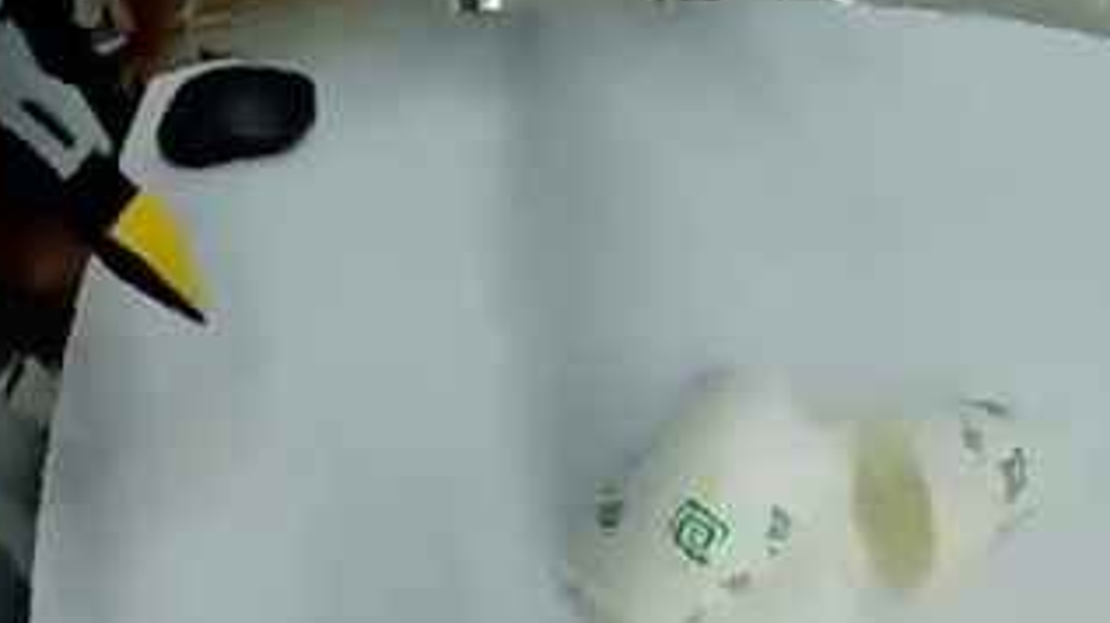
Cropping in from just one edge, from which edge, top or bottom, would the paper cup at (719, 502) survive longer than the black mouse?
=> Top
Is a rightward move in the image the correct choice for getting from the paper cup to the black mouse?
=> No
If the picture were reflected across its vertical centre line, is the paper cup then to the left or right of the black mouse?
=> Left
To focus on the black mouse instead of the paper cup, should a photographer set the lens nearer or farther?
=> Farther
